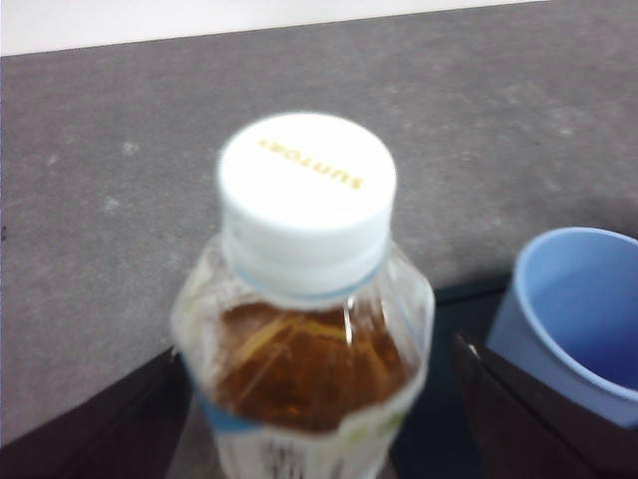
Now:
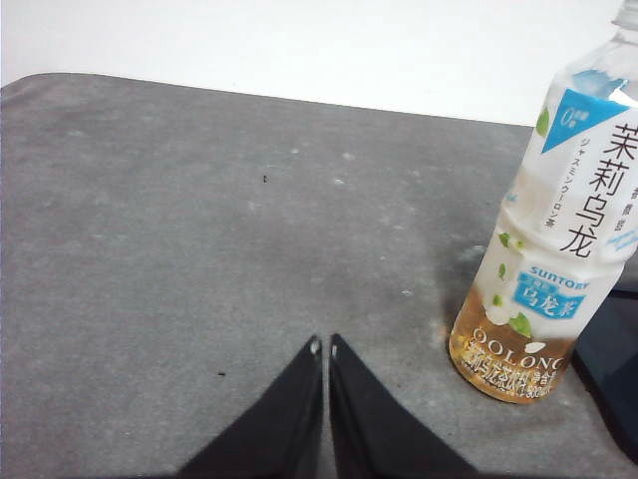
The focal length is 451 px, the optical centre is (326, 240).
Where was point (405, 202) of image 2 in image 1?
[203, 214]
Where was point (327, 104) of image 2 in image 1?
[107, 46]
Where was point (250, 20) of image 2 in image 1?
out of view
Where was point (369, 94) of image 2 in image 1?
[158, 21]
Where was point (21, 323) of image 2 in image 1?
out of view
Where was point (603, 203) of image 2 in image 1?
out of view
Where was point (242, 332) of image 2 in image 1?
out of view
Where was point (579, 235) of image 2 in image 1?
out of view
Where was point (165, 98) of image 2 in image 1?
out of view
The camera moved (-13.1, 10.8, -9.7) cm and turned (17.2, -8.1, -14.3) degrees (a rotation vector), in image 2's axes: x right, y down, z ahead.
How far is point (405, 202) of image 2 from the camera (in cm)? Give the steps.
Match in image 1: (203, 214)
Lens distortion: small
Corrected for the turn = (203, 214) rotated by (-17.2, 8.1, 14.3) degrees = (261, 327)
Shift in x = 261 − 405 = -144 px
Pixels from centre = 261 − 326 = -65 px
Depth = (focal length × move right − pixels from centre × move ahead) ÷ shift = (451 × (-13.1) − (-65) × (-9.7)) ÷ (-144) = (-5908.1 − 630.5) ÷ (-144) = -6538.6 ÷ (-144) = 45.4 cm
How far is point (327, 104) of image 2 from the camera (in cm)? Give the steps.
Match in image 1: (107, 46)
Lens distortion: small
Corrected for the turn = (107, 46) rotated by (-17.2, 8.1, 14.3) degrees = (227, 163)
Shift in x = 227 − 327 = -100 px
Pixels from centre = 227 − 326 = -99 px
Depth = (focal length × move right − pixels from centre × move ahead) ÷ shift = (451 × (-13.1) − (-99) × (-9.7)) ÷ (-100) = (-5908.1 − 960.3) ÷ (-100) = -6868.4 ÷ (-100) = 68.7 cm
